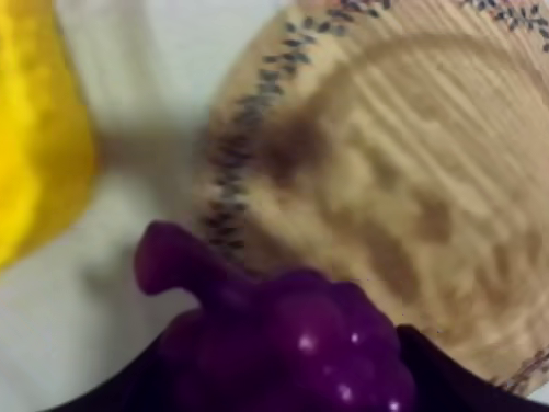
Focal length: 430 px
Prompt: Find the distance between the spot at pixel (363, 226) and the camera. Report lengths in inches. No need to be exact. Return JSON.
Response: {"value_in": 11}

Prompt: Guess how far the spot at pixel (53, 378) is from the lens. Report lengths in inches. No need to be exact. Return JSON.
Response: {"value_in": 13}

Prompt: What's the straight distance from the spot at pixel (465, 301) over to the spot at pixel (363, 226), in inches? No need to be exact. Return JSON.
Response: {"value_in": 4}

